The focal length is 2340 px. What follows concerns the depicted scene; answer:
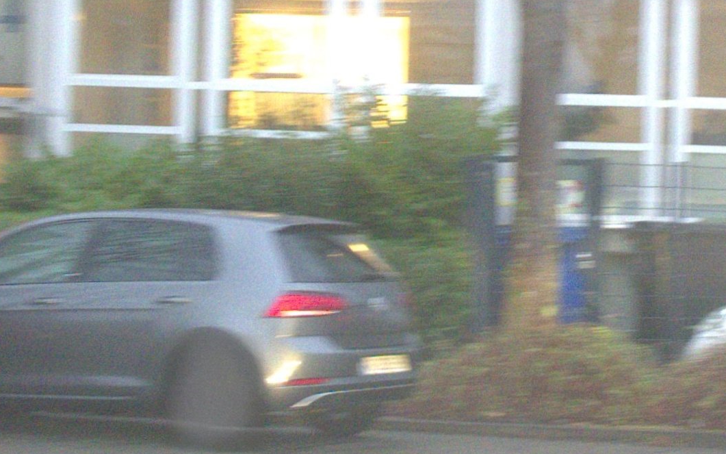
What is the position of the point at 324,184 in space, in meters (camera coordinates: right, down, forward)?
(-0.35, -0.39, 21.39)

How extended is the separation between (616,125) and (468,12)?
4468 millimetres

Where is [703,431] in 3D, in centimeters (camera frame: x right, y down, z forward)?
(221, 131, 1514)

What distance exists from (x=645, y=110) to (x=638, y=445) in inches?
552

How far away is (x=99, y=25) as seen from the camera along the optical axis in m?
27.8

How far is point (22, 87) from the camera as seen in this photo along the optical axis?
29.0m

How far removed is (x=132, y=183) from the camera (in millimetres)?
24691

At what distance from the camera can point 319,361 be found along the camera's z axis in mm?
13932

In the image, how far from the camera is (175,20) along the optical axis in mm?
31586

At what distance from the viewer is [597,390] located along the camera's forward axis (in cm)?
1619

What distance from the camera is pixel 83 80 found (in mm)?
27738

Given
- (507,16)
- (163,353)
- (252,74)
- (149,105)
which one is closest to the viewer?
(163,353)

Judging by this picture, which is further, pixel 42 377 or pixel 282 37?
pixel 282 37

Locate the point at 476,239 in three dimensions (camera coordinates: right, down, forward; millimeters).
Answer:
(1053, 111, 21722)

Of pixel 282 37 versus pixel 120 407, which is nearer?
pixel 120 407

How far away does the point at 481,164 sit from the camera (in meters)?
22.3

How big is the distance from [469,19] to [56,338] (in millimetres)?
18504

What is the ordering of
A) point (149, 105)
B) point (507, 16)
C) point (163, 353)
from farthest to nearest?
point (149, 105) → point (507, 16) → point (163, 353)

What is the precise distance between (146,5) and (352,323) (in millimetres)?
17440

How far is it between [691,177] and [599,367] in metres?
12.5

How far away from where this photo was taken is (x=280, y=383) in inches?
551

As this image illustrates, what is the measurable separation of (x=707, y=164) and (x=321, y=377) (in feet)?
50.3
